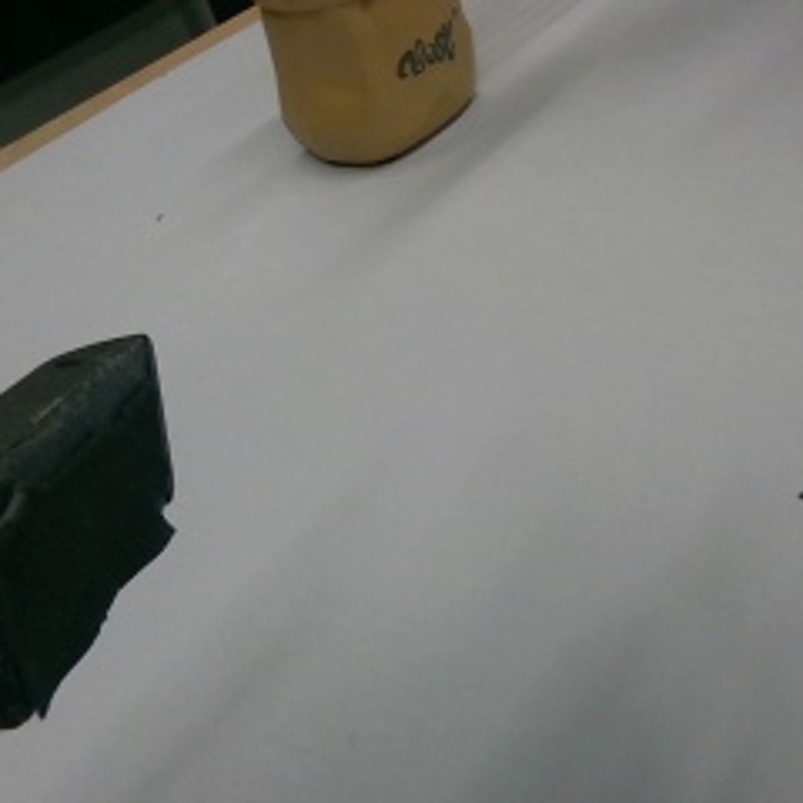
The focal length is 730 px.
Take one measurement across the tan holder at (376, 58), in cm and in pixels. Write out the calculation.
Physical size ≈ 7.9 cm
Edge pixels: (279, 81), (473, 81)
Size in pixels = 473 - 279 = 194 px
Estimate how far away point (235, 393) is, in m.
0.214
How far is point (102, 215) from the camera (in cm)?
31.9
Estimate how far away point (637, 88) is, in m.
0.292
